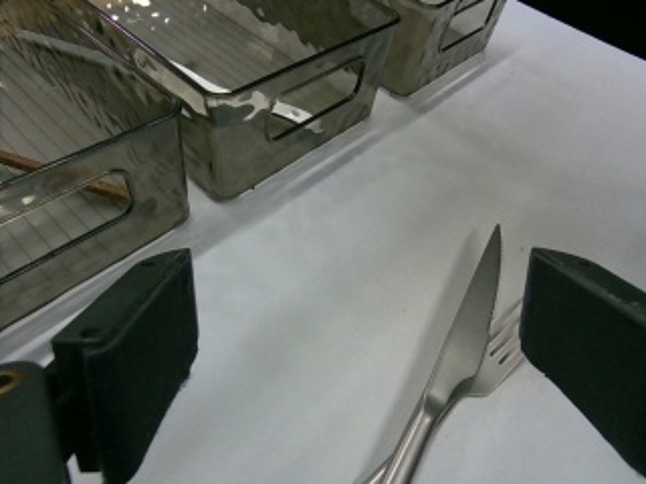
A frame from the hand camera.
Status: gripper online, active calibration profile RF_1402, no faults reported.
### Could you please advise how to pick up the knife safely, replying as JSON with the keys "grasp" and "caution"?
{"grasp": "Hold it by the handle", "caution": "Keep clear of the serrated edge and pointed tip, and mind the fork lying against it"}

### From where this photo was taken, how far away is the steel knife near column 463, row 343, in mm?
approx. 216 mm

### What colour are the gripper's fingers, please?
The gripper's fingers are black.

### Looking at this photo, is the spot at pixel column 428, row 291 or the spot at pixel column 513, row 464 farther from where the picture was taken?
the spot at pixel column 428, row 291

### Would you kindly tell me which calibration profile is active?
The active calibration profile is RF_1402.

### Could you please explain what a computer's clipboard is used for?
A clipboard temporarily holds copied or cut data so that it can be pasted somewhere else.

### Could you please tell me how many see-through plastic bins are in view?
Three bins

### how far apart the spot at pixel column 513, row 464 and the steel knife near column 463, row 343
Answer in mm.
approx. 57 mm

